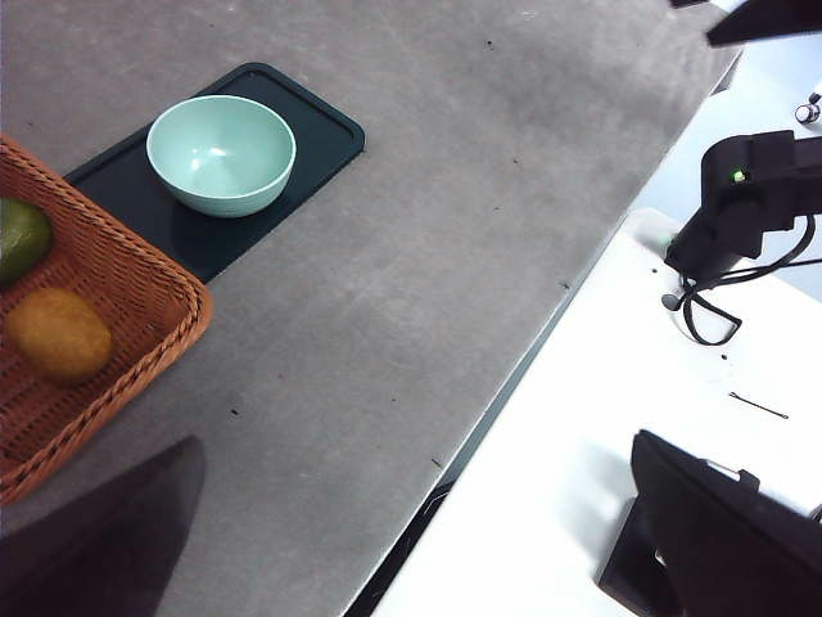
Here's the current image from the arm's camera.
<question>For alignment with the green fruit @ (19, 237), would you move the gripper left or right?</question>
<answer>Left</answer>
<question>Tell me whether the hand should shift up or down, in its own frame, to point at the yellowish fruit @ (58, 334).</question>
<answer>Down</answer>
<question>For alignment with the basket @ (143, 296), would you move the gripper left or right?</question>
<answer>Left</answer>
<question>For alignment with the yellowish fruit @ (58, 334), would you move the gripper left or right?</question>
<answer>Left</answer>
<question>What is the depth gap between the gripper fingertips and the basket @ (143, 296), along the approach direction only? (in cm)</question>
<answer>~31.5 cm</answer>
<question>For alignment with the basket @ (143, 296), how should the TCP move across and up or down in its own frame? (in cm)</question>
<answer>Left 21.2 cm / down 7.5 cm</answer>
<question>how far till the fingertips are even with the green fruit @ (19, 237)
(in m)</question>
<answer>~0.312 m</answer>
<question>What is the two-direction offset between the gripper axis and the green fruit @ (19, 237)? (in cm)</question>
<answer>Left 29.3 cm / down 2.9 cm</answer>
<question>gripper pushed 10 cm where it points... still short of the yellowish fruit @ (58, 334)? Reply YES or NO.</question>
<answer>YES</answer>
